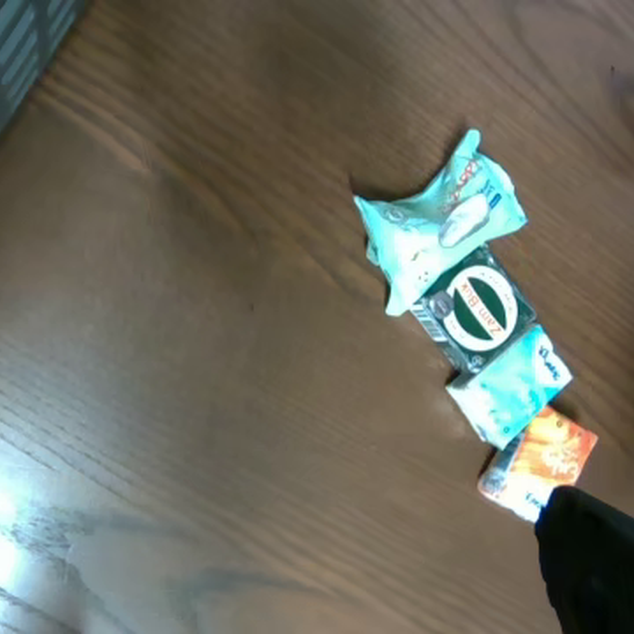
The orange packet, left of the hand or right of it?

Right

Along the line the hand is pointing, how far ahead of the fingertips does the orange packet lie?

23.1 centimetres

